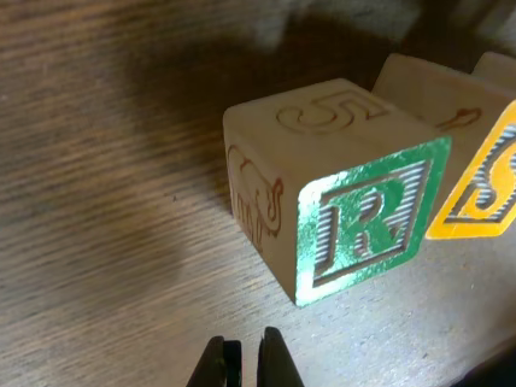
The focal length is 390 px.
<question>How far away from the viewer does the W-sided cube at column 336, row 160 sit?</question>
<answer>I'd estimate 6.2 cm.</answer>
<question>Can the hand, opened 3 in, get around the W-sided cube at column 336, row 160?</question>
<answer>Yes</answer>
